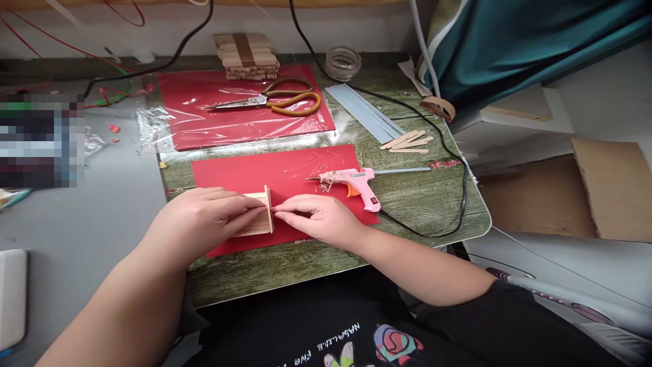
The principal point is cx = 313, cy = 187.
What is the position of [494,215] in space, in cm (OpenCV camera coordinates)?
(82.0, 16.8, 73.0)

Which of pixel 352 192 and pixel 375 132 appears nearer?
pixel 352 192

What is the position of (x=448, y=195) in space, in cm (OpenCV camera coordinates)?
(28.1, 2.3, 33.6)

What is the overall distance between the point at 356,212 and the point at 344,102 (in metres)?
0.306

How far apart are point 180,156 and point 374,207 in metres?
0.365

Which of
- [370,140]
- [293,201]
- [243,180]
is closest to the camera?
[293,201]

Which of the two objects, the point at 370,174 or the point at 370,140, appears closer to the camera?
the point at 370,174

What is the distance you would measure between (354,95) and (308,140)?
178 millimetres

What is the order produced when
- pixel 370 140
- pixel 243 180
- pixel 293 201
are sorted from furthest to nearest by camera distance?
pixel 370 140
pixel 243 180
pixel 293 201

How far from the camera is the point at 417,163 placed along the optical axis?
13.41 inches

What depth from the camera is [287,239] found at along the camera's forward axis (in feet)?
0.914

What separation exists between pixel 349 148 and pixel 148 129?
1.167 feet

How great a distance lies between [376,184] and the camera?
31.7 centimetres

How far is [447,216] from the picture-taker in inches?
12.83

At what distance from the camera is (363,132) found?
13.23 inches

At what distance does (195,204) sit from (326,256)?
0.738ft

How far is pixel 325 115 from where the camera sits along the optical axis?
12.89 inches

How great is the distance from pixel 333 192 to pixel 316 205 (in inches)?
3.63

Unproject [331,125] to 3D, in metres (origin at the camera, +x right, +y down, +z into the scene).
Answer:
(0.035, -0.164, 0.325)

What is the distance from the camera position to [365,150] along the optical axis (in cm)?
32.9

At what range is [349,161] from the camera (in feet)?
1.040

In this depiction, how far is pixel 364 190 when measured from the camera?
11.37 inches

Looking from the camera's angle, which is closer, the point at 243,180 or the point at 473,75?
the point at 243,180
